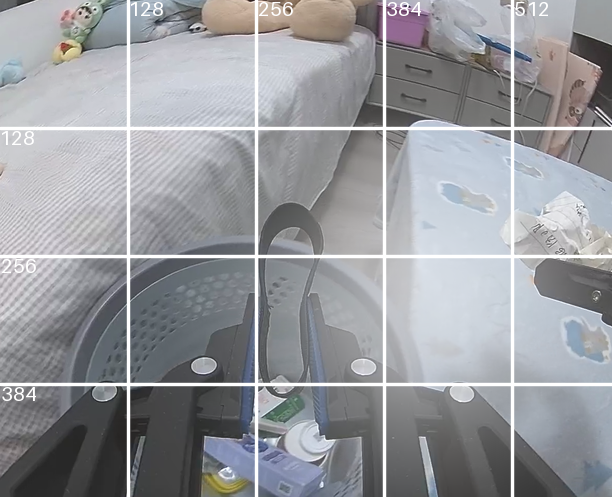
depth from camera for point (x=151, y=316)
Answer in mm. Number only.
275
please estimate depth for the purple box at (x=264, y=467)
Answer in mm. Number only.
265
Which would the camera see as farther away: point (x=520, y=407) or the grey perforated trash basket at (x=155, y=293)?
grey perforated trash basket at (x=155, y=293)
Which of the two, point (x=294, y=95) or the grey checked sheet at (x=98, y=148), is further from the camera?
point (x=294, y=95)
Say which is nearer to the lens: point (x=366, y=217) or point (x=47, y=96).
point (x=47, y=96)
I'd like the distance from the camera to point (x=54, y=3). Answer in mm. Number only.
874
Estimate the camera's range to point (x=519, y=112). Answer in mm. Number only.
1195
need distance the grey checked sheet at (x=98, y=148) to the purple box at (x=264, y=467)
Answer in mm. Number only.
391
